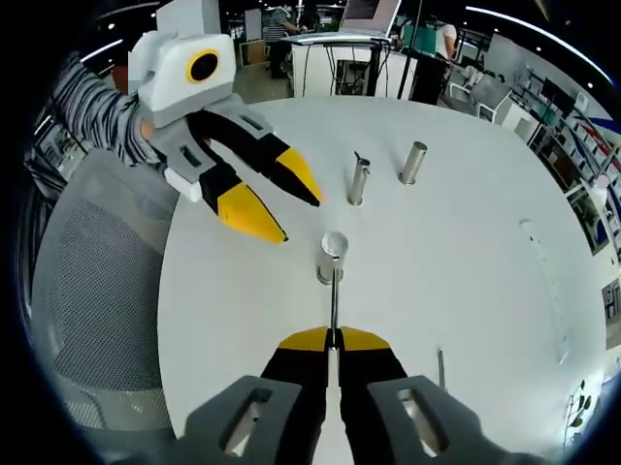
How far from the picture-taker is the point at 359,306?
0.604 ft

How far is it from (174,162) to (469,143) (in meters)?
0.553

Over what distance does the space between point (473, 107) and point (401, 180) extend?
2.411 m

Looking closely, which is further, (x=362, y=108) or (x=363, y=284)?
(x=362, y=108)

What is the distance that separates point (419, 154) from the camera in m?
0.224

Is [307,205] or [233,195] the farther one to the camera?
[307,205]

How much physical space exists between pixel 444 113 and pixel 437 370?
0.635m

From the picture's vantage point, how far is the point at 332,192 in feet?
0.839

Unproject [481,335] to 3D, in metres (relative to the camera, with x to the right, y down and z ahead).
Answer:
(0.181, 0.113, 0.162)

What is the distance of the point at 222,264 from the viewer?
0.657ft

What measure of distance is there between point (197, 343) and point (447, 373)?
0.253m

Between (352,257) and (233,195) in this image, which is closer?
(233,195)

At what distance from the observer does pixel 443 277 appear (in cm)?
19.9

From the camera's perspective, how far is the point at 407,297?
0.618 ft

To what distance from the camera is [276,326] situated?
0.563ft

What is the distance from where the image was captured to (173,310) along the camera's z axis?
0.169 meters

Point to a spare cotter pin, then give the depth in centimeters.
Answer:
(441,367), 14.8 centimeters

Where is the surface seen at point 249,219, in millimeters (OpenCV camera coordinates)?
(-43, -10, 114)
